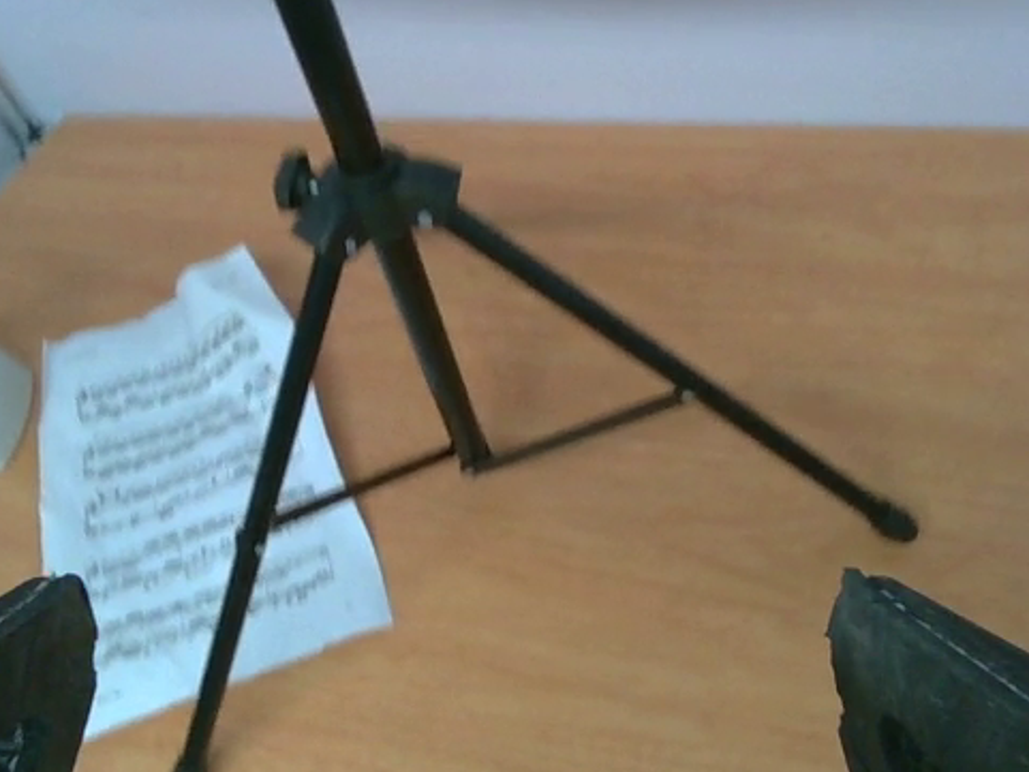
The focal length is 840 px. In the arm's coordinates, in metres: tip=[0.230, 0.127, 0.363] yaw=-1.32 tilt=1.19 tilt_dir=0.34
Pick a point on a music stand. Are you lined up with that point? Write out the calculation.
Music stand: pixel (377, 191)
Spot straight below the gripper: below the image
Error right in the image ≈ -0.055 m
Error up in the image ≈ 0.214 m
Image right, in the arm's axes = (cos(yaw), sin(yaw)) = (cos(-1.32), sin(-1.32)) = (0.248, -0.969)
Image up, in the arm's axes = (-sin(yaw), cos(yaw)) = (0.969, 0.248)
Move = error right × image right + error up × image up = -0.055 × (0.248, -0.969) + 0.214 × (0.969, 0.248) = (0.194, 0.106) m
New position = tip + move = (0.230, 0.127) + (0.194, 0.106) = (0.424, 0.233) m
Distance to move = √(0.194² + 0.106²) = 0.221 m
Lined up (within 0.02 m)? 0.221 ≥ 0.02, so no
